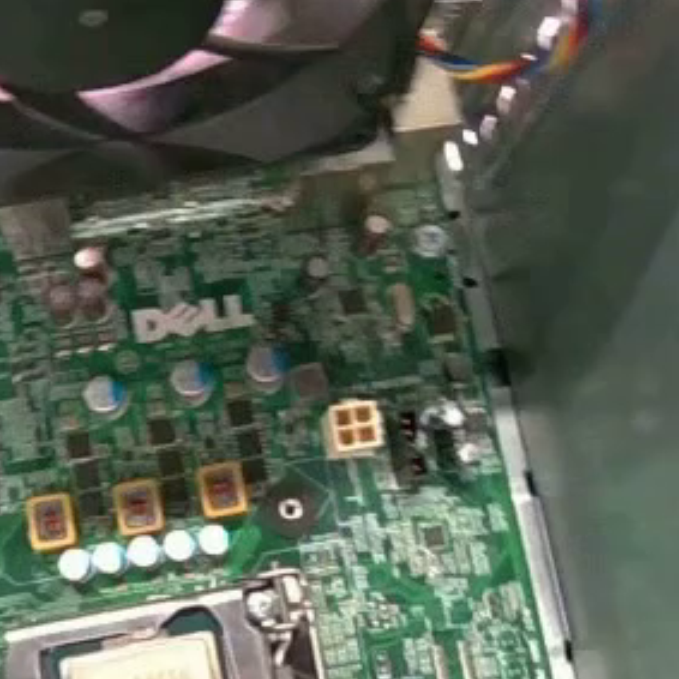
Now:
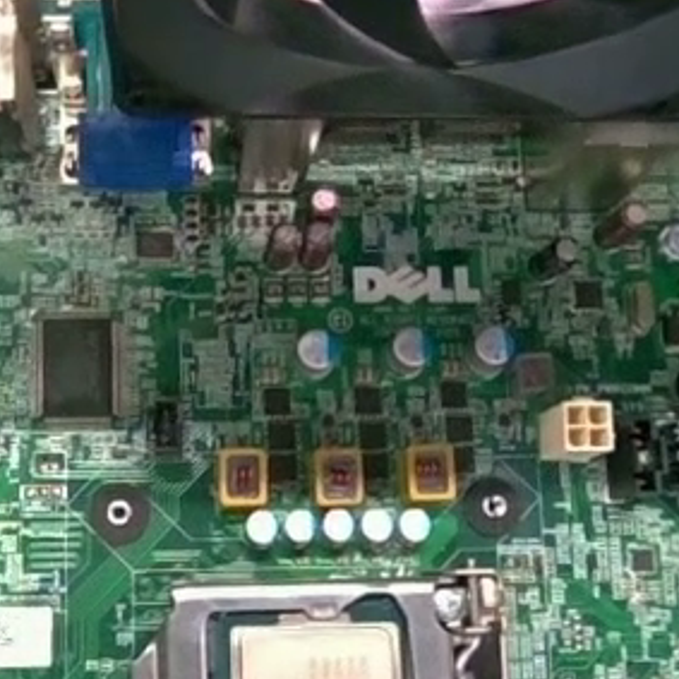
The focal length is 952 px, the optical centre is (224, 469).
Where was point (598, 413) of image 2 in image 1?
[365, 412]
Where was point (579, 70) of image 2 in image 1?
[250, 124]
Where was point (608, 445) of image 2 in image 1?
[376, 439]
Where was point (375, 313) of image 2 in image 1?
[158, 350]
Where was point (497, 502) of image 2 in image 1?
[293, 505]
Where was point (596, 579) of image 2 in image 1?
[394, 561]
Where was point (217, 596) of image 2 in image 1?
[45, 633]
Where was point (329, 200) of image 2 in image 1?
[91, 258]
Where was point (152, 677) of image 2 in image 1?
out of view
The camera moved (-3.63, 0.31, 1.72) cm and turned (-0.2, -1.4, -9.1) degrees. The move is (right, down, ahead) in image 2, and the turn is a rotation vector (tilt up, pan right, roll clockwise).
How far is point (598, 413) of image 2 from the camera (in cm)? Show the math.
Match in image 1: (365, 412)
Lens distortion: small
Without the rotation = (365, 412) rotated by (0.2, 1.4, 9.1) degrees = (396, 433)
Shift in x = 396 - 598 = -202 px
Pixels from centre = 396 - 224 = 172 px
Depth = (focal length * move right - pixels from centre * move ahead) / shift = (952 * (-3.63) - 172 * 1.72) / (-202) = (-3455.76 - 295.84) / (-202) = -3751.6 / (-202) = 18.6 cm
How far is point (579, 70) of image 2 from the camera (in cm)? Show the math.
Match in image 1: (250, 124)
Lens distortion: small
Without the rotation = (250, 124) rotated by (0.2, 1.4, 9.1) degrees = (328, 130)
Shift in x = 328 - 579 = -251 px
Pixels from centre = 328 - 224 = 104 px
Depth = (focal length * move right - pixels from centre * move ahead) / shift = (952 * (-3.63) - 104 * 1.72) / (-251) = (-3455.76 - 178.88) / (-251) = -3634.64 / (-251) = 14.5 cm
